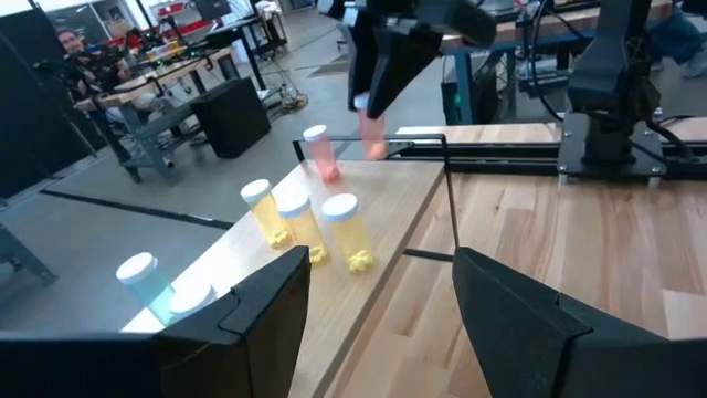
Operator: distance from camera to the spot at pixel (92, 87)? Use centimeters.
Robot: ~300.5 centimeters.
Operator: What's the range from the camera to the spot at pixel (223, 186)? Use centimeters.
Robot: ~279.6 centimeters.
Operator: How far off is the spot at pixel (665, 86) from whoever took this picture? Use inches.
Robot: ~86.7 inches.
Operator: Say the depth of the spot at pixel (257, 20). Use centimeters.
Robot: ~423.8 centimeters.
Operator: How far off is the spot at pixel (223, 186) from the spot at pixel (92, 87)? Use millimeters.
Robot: ~1487 millimeters.
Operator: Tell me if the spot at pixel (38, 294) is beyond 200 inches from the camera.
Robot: Nope.
